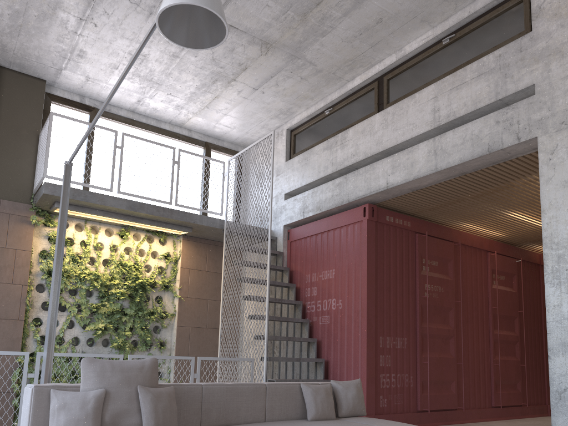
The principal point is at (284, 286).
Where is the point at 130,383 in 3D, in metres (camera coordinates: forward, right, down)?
(3.42, -1.08, 0.68)

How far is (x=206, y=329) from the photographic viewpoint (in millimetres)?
8531

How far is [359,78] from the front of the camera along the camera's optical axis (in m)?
7.08

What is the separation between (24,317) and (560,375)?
22.0 feet

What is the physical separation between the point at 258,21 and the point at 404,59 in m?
1.99

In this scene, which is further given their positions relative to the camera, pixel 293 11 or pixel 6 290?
pixel 6 290

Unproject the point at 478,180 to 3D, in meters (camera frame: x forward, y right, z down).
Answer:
(6.03, 2.42, -1.31)

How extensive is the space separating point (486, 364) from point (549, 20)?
5.19 m

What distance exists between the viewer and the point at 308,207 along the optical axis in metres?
7.74

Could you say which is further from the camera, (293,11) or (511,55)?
(293,11)

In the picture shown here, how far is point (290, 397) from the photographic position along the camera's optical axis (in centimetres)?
442

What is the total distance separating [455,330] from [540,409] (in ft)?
9.37

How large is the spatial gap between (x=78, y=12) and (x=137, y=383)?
496 cm

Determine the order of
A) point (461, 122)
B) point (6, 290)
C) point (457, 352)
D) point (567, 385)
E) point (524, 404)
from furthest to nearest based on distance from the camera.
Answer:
point (524, 404) → point (457, 352) → point (6, 290) → point (461, 122) → point (567, 385)

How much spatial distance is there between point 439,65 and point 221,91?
332 cm

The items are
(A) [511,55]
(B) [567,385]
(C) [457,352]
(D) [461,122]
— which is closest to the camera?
(B) [567,385]

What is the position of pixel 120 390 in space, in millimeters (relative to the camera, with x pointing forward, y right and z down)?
(3366, -1130, 719)

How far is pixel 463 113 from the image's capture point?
217 inches

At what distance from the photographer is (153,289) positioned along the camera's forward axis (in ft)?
27.0

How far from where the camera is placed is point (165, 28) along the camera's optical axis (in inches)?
120

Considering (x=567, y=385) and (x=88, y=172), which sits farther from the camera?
(x=88, y=172)

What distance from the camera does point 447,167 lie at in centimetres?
562

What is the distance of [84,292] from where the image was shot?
755cm
